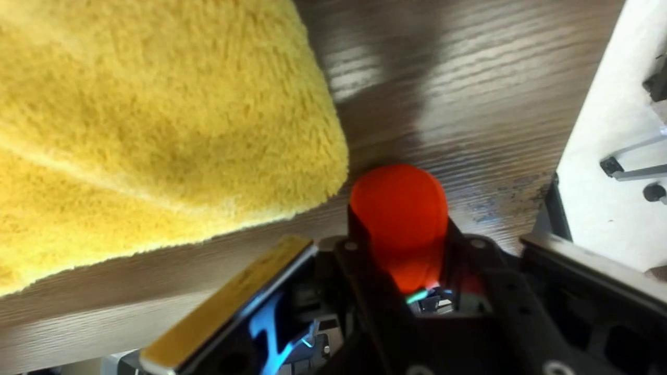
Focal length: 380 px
d_depth(the spot at (423, 186), the spot at (521, 34)):
2.8 cm.
the spot at (535, 163) distance from viewpoint:
17.0 cm.
the spot at (605, 344) distance to camera:
10.6 cm.
farther object (the spot at (386, 158) | the spot at (198, 135)):
The spot at (386, 158).
viewer distance to the spot at (121, 316):
25.2 cm.
point-to-point distance the spot at (605, 344)–the spot at (521, 34):
9.3 cm.
